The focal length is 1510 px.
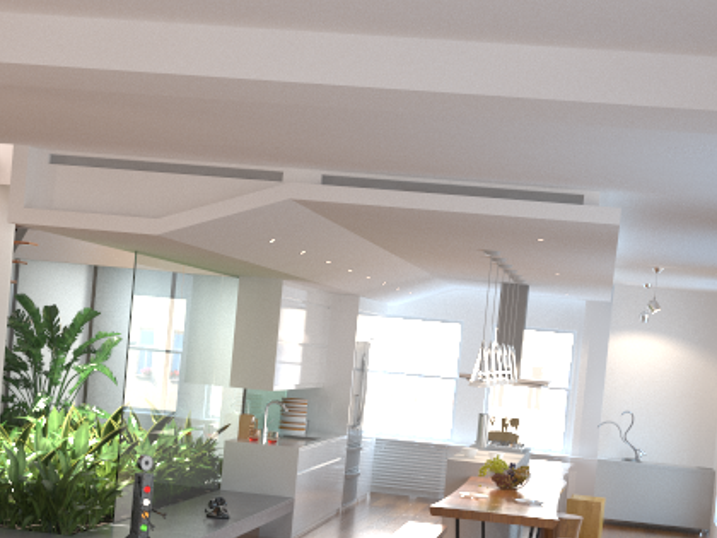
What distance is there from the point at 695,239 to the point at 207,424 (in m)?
4.46

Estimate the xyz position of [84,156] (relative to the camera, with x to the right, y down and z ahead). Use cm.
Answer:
(-156, -64, 875)

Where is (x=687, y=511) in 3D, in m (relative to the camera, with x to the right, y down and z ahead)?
(3.66, 2.69, 16.64)

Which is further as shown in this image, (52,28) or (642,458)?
(642,458)

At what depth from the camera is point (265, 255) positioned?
10558 millimetres

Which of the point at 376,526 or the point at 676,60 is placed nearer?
the point at 676,60

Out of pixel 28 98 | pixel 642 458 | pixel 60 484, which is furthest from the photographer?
pixel 642 458

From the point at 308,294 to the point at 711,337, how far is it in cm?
525

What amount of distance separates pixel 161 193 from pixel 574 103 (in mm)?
4012

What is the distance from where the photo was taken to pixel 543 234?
9196 mm

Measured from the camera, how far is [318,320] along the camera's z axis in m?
15.1

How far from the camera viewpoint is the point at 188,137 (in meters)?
7.61

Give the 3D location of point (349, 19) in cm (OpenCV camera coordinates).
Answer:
(-3, -79, 495)

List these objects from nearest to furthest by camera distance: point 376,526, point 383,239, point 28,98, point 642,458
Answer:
point 28,98 → point 383,239 → point 376,526 → point 642,458

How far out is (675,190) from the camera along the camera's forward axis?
788cm

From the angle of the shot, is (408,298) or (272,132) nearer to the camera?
(272,132)

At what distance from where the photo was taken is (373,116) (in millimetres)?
6356

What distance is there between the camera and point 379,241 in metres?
11.1

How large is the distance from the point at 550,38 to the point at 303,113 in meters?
1.73

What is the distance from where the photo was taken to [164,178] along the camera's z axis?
8658mm

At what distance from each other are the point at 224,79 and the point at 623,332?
12.6m

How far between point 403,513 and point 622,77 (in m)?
11.6

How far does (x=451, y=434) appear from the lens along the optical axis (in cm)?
1817
